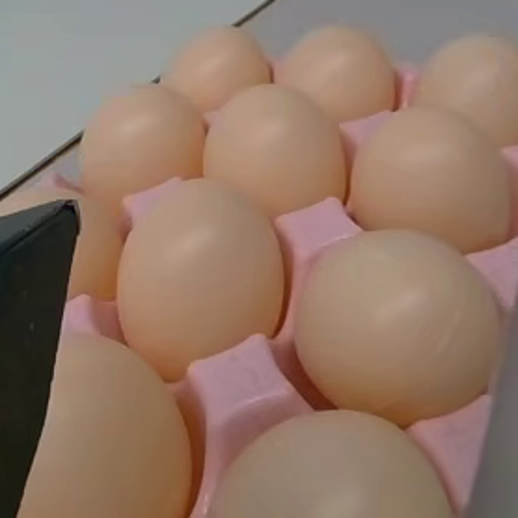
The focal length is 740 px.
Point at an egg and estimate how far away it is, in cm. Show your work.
Position in the image: (330, 504)
Edges: (210, 515), (450, 508)
Size in pixels = √((450 - 210)² + (515 - 508)²) = 240 px
Real size ≈ 3.8 cm
Distance from the camera = focal length × real size / size in pixels = 740 × 3.8 / 240 = 11.7 cm
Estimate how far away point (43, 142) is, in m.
0.293
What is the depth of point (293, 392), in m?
0.139
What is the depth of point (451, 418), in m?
0.130
